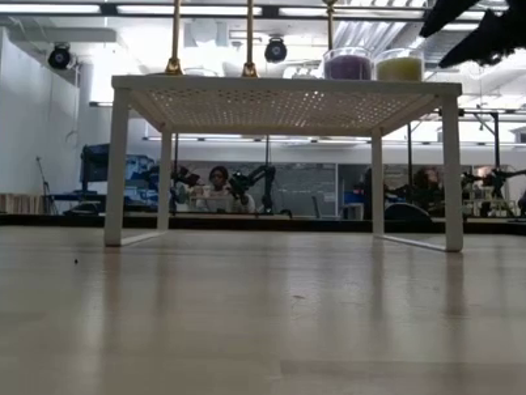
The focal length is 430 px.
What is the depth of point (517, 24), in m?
0.348
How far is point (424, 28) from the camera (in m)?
0.453
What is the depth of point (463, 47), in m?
0.406
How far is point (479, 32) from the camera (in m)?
0.392
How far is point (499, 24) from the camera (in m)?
0.362
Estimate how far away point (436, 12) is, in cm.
44.0
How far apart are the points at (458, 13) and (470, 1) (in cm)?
1.5
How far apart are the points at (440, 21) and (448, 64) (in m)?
0.054
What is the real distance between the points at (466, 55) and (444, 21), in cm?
5.7
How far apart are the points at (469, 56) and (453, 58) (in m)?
0.015
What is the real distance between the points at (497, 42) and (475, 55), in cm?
2.1
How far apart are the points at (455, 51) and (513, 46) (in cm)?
4.9
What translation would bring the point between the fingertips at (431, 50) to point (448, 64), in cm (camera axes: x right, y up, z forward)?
0.9, -2.0, -1.9
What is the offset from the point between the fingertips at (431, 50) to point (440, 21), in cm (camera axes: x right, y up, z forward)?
1.0, 3.0, 0.0
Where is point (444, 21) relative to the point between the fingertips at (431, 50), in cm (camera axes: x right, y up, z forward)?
1.4, 3.1, 0.1
